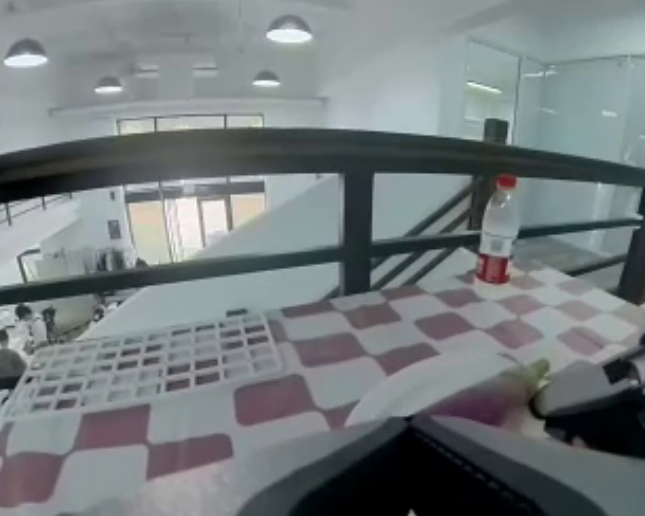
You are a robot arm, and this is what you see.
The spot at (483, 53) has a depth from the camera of 3.31 meters.
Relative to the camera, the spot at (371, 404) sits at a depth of 0.26 meters.
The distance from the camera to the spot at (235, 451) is 0.29 meters.
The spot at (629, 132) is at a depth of 2.48 meters.
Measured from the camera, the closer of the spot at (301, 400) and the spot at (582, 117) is the spot at (301, 400).
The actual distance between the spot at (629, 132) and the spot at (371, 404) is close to 4.36 meters.
